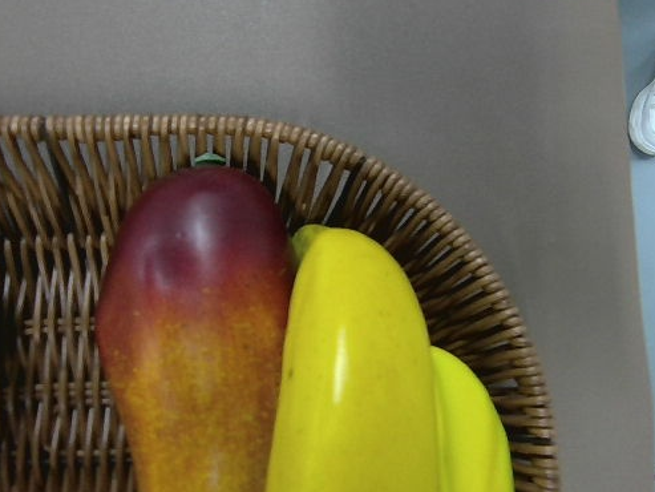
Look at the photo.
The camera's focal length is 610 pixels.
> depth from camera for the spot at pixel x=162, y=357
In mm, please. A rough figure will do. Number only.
185
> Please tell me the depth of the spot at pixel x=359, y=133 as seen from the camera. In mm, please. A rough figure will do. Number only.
252
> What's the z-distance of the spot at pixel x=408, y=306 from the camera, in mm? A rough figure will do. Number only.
177
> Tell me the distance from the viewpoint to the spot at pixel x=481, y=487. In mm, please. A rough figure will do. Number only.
187
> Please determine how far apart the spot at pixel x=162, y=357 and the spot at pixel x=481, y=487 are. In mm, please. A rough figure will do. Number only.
103
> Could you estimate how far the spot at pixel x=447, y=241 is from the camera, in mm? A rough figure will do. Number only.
213
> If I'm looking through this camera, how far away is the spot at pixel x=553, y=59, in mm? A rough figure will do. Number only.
258
